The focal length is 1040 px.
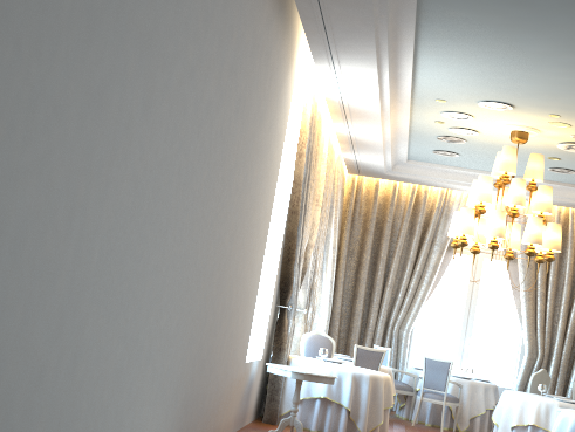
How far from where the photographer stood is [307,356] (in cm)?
1458

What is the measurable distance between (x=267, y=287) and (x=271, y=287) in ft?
0.14

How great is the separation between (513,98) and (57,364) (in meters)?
8.77

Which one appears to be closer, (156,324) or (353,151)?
(156,324)

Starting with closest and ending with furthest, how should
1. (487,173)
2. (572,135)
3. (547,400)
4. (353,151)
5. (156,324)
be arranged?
(156,324), (572,135), (547,400), (353,151), (487,173)

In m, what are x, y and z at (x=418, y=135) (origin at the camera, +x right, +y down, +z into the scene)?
(1.94, -1.21, 15.74)

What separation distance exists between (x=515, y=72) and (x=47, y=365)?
778cm

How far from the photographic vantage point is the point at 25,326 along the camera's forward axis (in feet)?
14.2

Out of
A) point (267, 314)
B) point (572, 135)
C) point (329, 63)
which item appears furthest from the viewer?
point (572, 135)

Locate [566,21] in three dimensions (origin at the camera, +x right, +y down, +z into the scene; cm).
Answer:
(243, -170, 935)

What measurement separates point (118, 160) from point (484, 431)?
42.9ft

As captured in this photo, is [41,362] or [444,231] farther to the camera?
[444,231]

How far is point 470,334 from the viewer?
19.1 metres

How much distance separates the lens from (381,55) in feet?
35.0

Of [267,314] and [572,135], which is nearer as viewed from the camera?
[267,314]

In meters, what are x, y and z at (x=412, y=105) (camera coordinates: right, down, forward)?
(1.62, -1.44, 13.77)

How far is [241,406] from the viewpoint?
11563 mm

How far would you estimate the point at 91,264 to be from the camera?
5132 mm

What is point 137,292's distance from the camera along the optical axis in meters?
6.13

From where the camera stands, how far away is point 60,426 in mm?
5048

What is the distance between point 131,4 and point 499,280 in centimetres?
2141

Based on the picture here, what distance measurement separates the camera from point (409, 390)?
17.2 meters

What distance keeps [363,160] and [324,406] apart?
18.4ft
